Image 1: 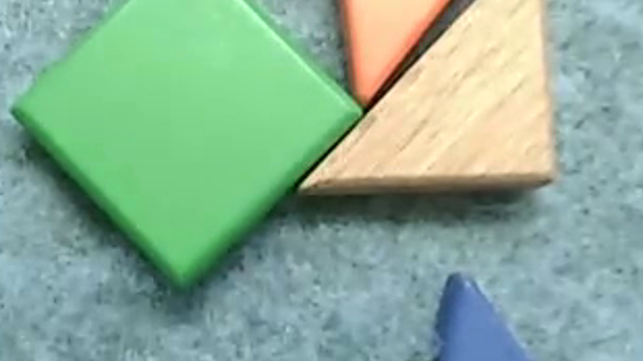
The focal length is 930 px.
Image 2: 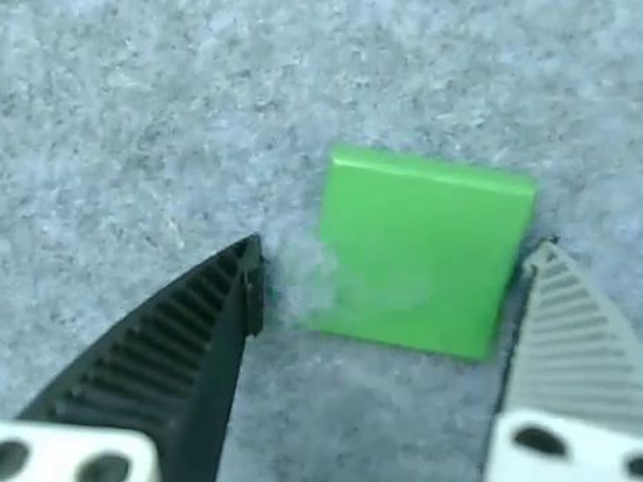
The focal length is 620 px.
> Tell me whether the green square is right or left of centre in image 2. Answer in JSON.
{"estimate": "right"}
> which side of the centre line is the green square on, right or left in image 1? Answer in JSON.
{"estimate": "left"}
